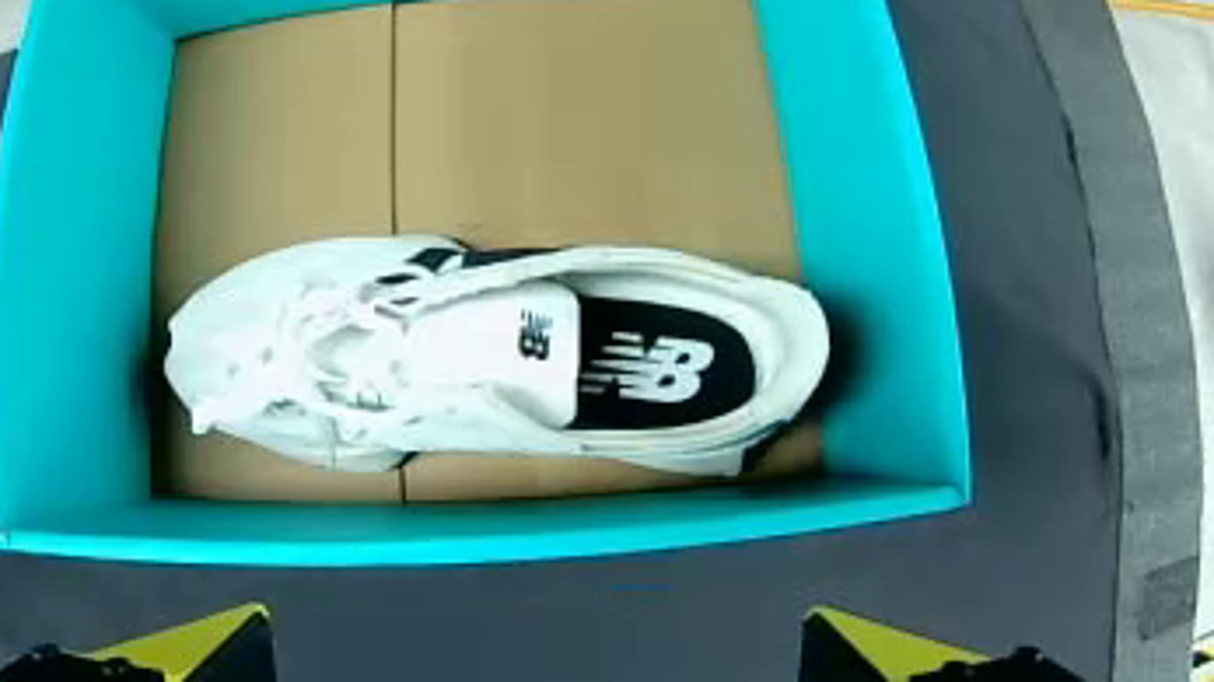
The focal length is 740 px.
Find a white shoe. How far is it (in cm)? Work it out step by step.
Position in the image: (334, 351)
Edges: (495, 450), (497, 255)
Size in pixels = sqrt((497 - 495)**2 + (450 - 255)**2) = 195 px
Physical size ~ 7.3 cm
Distance = focal length * physical size / size in pixels = 740 * 7.3 / 195 = 27.7 cm
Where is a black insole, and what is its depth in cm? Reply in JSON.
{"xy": [662, 365], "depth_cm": 31.3}
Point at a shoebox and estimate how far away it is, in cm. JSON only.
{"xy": [575, 26], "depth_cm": 38.3}
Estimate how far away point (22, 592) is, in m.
0.358
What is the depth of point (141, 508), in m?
0.312
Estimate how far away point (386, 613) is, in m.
0.354
